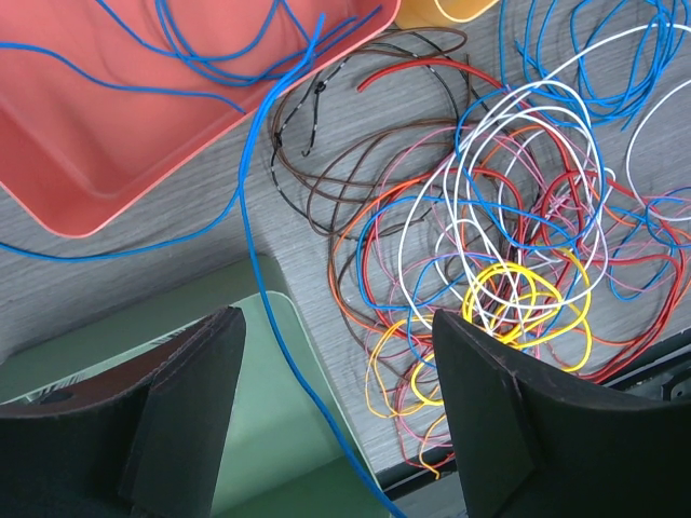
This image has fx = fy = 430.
The gripper's remaining advance to be level with the orange bin at 84,146 is 106 mm.
To center on the yellow bin at 443,15, the arm must translate right.
In this image, the orange bin at 84,146 sits on the gripper's left.
Along where the gripper points, the separation between its tips and the yellow bin at 443,15 is 121 mm.
